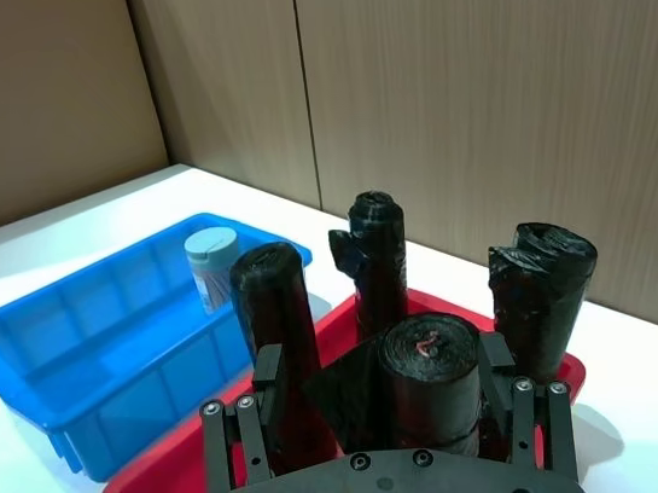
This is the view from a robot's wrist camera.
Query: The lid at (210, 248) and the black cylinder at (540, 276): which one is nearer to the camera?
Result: The black cylinder
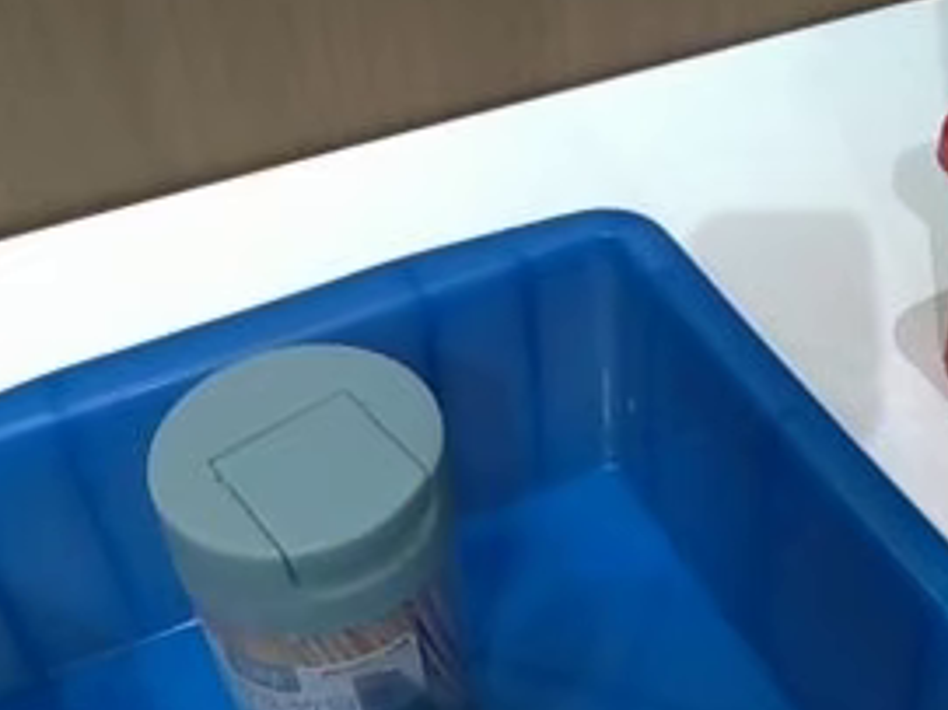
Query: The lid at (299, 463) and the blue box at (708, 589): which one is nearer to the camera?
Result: The lid
